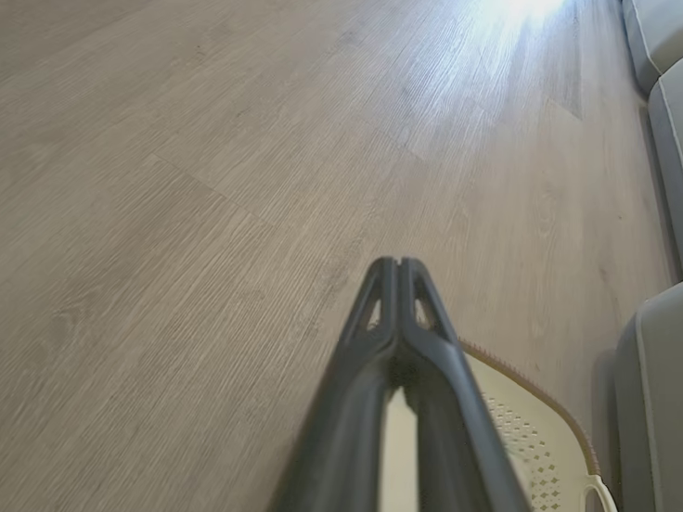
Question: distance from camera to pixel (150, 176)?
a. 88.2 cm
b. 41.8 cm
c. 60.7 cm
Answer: c

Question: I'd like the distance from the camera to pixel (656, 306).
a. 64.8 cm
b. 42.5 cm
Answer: a

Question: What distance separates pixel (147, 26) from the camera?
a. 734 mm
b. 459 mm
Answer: a

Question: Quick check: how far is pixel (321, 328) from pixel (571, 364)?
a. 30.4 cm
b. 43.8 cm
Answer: b

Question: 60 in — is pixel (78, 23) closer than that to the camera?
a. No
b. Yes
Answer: b

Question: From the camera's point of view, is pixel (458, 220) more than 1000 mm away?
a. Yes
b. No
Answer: b

